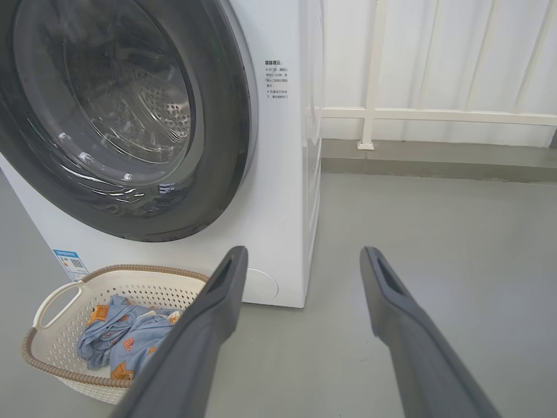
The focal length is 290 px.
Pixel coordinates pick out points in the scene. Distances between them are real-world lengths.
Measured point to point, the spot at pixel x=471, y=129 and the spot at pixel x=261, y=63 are 44 in apart.
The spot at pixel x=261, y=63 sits 14 in from the camera.
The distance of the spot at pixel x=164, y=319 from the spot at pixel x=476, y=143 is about 50 in.
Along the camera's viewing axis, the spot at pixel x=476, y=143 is 44 in out.
